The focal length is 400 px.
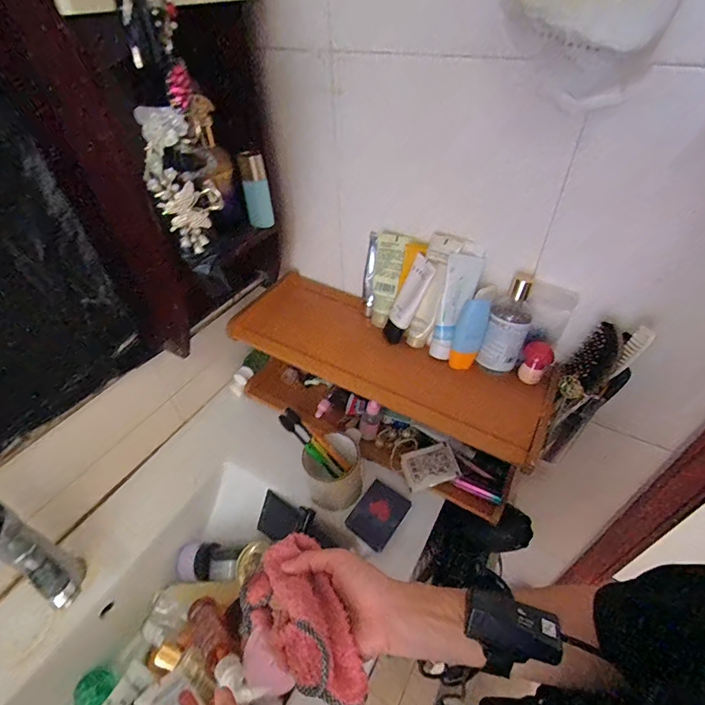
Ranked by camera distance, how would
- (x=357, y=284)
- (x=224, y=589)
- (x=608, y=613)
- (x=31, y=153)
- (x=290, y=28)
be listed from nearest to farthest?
1. (x=608, y=613)
2. (x=31, y=153)
3. (x=290, y=28)
4. (x=224, y=589)
5. (x=357, y=284)

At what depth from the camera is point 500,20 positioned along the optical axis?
336 millimetres

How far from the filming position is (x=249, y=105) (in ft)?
1.81

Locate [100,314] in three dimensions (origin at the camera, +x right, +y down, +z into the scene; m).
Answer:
(-0.312, -0.047, 0.492)

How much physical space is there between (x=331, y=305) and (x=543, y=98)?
419 millimetres

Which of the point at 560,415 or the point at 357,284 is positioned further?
the point at 357,284

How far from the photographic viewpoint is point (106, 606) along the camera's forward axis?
54.7 centimetres

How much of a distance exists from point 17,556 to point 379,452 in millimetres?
478

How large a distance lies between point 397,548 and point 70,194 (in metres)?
0.62

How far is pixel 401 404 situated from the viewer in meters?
0.55

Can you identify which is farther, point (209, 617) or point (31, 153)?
point (209, 617)

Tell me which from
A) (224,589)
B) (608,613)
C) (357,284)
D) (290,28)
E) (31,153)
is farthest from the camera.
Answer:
(357,284)

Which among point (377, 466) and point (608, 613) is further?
point (377, 466)

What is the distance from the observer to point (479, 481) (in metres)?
0.60

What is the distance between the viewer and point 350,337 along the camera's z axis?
2.075 feet

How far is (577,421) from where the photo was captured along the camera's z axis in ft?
1.75

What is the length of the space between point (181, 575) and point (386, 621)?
41.0 cm

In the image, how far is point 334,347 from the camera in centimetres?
61.4

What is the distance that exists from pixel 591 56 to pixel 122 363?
1.939ft

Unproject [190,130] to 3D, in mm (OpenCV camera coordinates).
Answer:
(-154, -211, 377)

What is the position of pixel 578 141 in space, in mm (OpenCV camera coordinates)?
(224, -210, 395)

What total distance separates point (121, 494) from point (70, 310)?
32.7cm

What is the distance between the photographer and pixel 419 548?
60.1 centimetres
